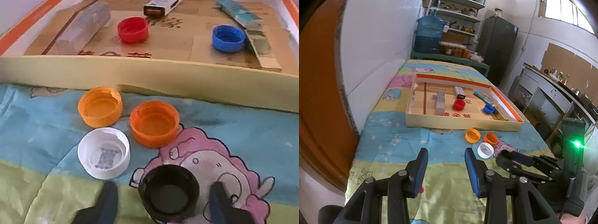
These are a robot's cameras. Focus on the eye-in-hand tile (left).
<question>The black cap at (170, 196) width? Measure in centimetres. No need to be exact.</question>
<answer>Something like 3 cm.</answer>
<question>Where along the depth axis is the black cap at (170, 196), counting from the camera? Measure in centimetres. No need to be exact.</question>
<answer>Approximately 12 cm.</answer>
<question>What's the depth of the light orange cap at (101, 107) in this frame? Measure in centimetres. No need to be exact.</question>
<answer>I'd say 17 cm.</answer>
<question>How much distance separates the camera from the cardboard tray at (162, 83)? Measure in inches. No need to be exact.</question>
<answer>That's 7 in.</answer>
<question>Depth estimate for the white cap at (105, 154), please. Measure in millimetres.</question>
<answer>Estimated at 150 mm.</answer>
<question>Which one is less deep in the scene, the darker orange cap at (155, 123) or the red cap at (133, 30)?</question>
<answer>The darker orange cap is nearer the lens.</answer>
